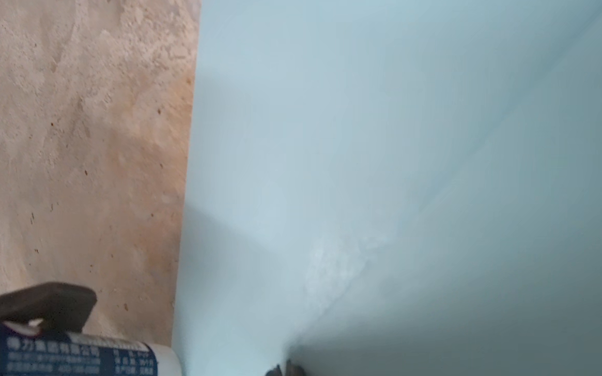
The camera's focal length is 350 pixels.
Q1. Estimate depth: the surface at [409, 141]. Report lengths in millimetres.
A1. 68 millimeters

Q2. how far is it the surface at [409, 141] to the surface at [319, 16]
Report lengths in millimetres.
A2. 32 millimeters

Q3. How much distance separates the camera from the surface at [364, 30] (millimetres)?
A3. 70 millimeters

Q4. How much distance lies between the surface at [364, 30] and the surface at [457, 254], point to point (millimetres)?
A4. 44 millimeters

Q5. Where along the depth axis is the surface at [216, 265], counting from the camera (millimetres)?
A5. 113 millimeters

